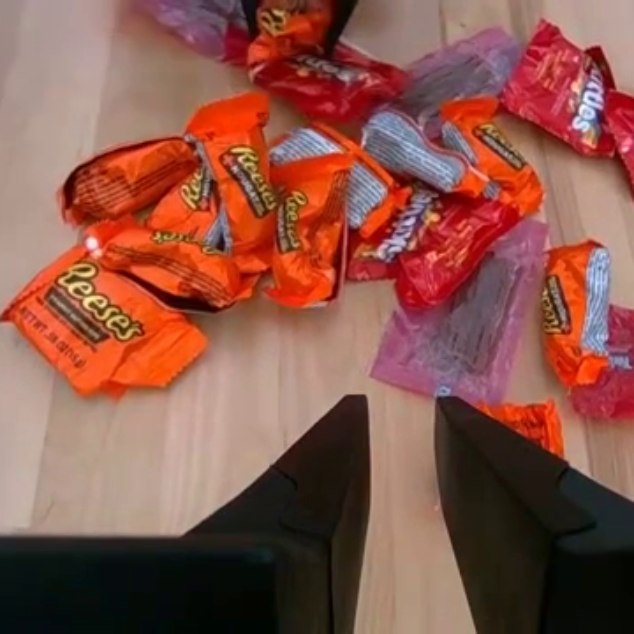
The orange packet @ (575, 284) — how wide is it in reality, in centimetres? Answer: 2.9
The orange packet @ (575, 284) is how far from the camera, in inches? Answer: 10.6
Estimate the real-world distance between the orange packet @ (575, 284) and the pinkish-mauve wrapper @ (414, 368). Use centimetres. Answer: 8.7
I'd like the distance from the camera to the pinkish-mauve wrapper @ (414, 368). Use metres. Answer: 0.263
